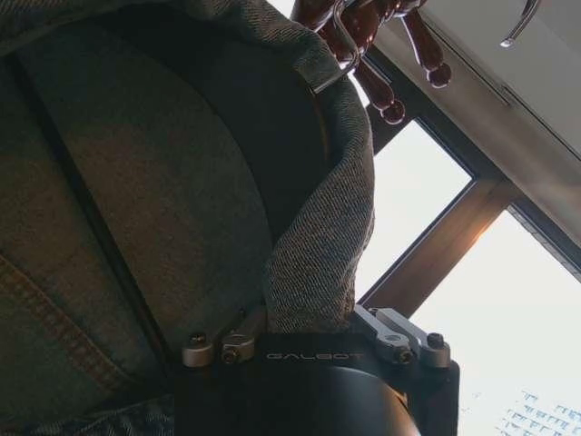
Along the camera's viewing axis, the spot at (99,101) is 6.2 in out.
